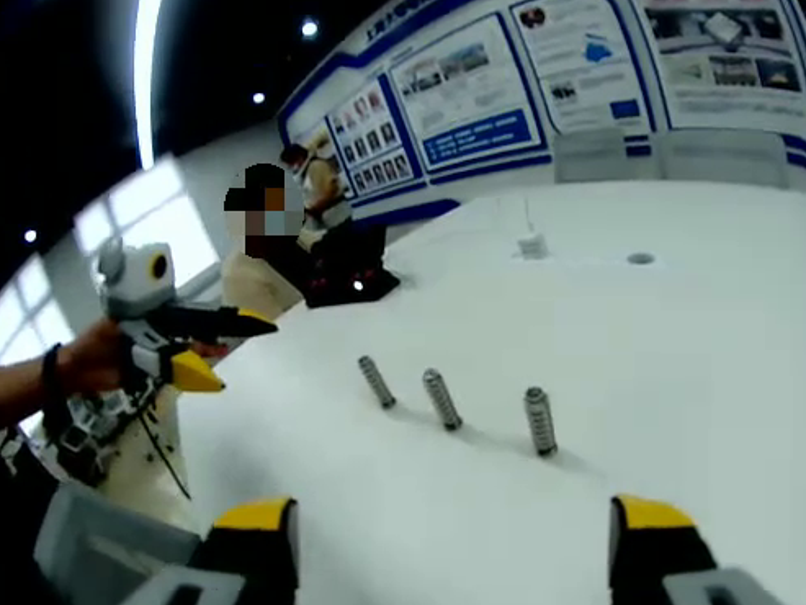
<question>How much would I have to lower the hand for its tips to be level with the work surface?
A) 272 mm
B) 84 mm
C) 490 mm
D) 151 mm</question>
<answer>B</answer>
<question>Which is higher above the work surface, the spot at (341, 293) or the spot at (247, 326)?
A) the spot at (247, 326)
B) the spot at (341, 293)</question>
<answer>A</answer>
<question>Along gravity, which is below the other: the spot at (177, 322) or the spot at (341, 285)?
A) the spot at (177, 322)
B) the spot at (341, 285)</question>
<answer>B</answer>
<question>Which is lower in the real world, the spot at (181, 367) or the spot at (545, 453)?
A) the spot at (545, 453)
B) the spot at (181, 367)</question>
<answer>A</answer>
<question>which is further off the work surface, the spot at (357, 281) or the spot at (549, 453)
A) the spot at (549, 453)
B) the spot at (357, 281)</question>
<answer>B</answer>
